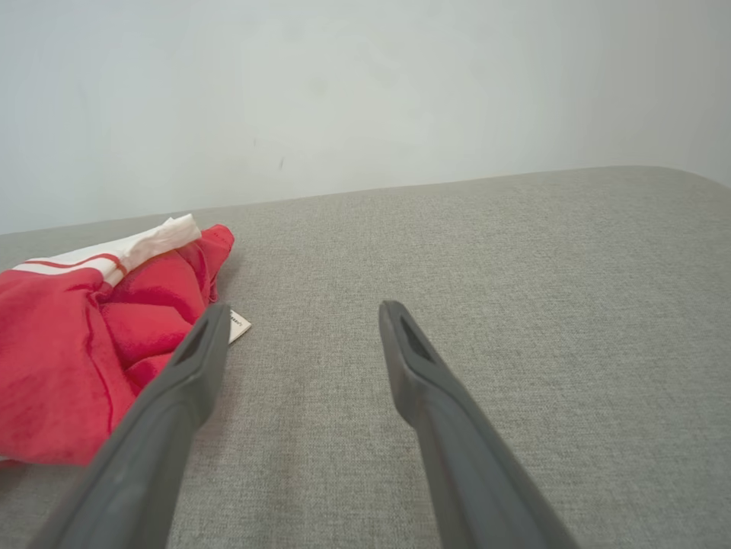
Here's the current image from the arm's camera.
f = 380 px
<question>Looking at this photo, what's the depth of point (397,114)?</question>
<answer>53.8 centimeters</answer>
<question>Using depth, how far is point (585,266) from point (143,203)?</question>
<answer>61.4 centimeters</answer>
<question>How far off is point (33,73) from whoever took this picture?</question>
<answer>48.6 centimeters</answer>
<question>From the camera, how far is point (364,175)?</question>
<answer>57.6 centimeters</answer>
